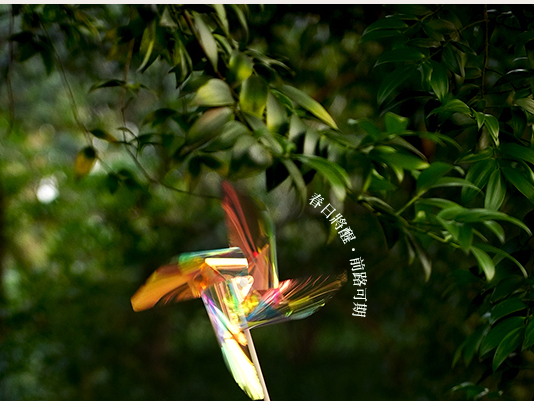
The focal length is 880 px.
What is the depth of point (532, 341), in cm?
90.5
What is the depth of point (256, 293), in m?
0.955
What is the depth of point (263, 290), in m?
0.957
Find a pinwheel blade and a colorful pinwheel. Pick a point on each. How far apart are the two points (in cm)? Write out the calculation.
Pinwheel blade: pixel (232, 335), depth ≈ 94.2 cm
Colorful pinwheel: pixel (239, 292), depth ≈ 94.7 cm
Difference in the image plane ≈ 4.7 cm
Depth difference = 94.7 − 94.2 = 0.5 cm
Straight-line distance = √(difference in the image plane² + depth difference²) = √(4.7² + 0.5²) = 4.7 cm
